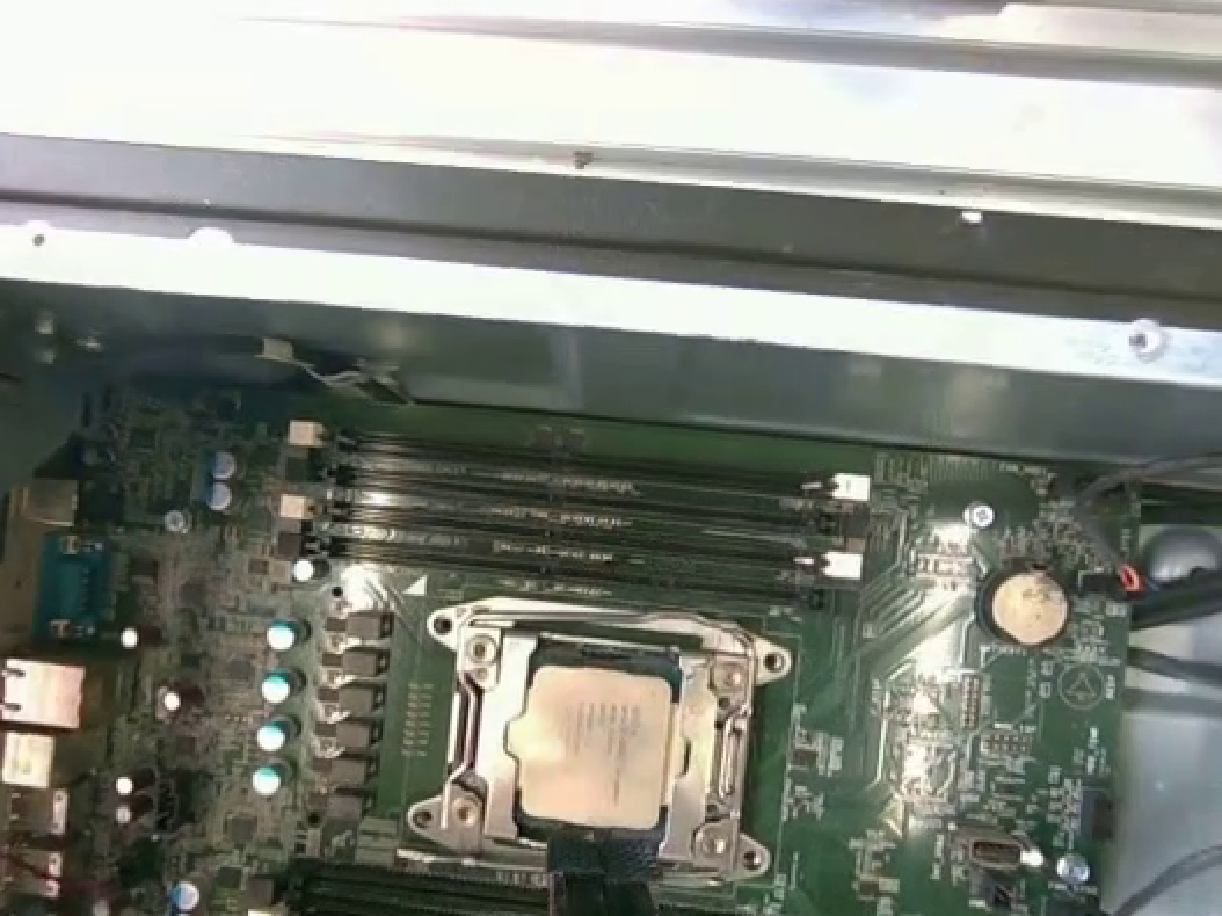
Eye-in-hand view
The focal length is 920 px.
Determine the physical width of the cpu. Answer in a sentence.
The cpu is roughly 4.6 cm across.
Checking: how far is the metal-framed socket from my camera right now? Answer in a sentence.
The metal-framed socket is at a depth of 26.2 cm.
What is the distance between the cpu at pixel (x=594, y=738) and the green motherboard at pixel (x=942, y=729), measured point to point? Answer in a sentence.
The 3D distance between the cpu and the green motherboard comes to 9.9 cm.
